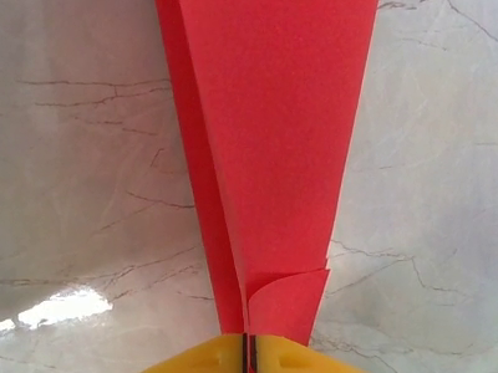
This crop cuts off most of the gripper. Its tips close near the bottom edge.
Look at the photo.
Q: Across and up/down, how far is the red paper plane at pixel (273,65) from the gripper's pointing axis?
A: 6 millimeters to the right / 46 millimeters up
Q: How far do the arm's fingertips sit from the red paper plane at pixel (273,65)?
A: 66 millimeters
